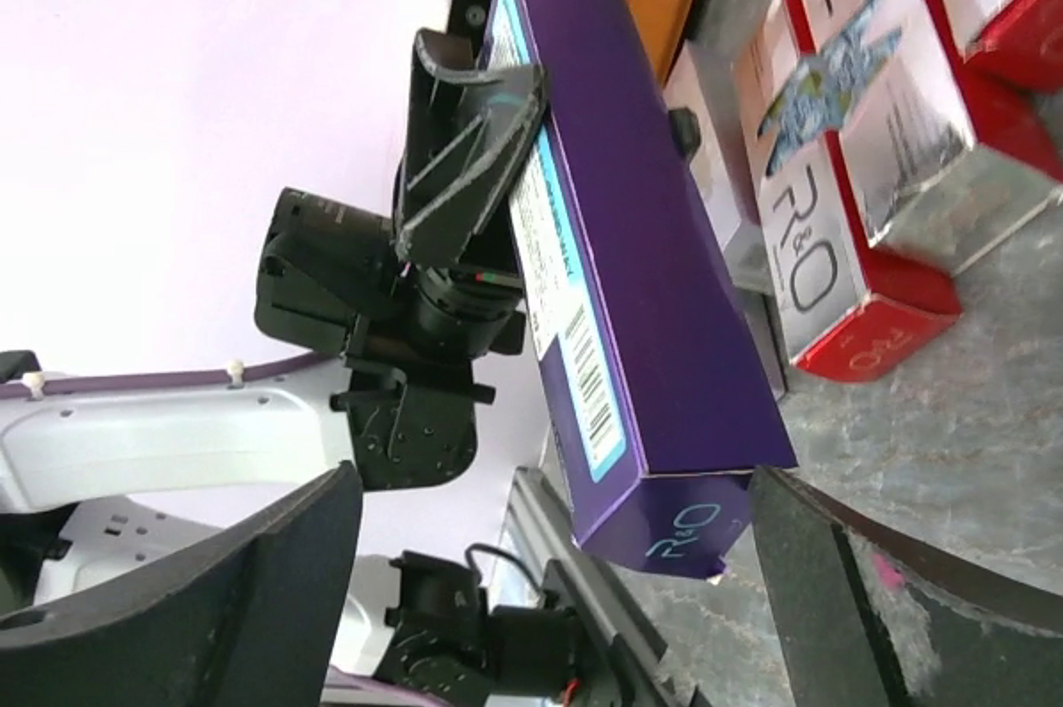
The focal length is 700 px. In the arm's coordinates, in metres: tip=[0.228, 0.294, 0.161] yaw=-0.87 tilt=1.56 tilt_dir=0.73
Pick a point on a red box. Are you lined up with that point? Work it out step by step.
Red box: pixel (1033, 20)
Spot straight below the gripper: (602, 490)
Offset right in the picture ≈ 0.087 m
Offset up in the picture ≈ 0.122 m
Picture right, in the arm's axes = (cos(yaw), sin(yaw)) = (cos(-0.87), sin(-0.87)) = (0.645, -0.764)
Picture up, in the arm's axes = (-sin(yaw), cos(yaw)) = (0.764, 0.645)
Move = offset right · picture right + offset up · picture up = 0.087 · (0.645, -0.764) + 0.122 · (0.764, 0.645) = (0.149, 0.012) m
New position = tip + move = (0.228, 0.294) + (0.149, 0.012) = (0.377, 0.306) m
Length of the move = √(0.149² + 0.012²) = 0.149 m
Lined up (within 0.02 m)? 0.149 ≥ 0.02, so no
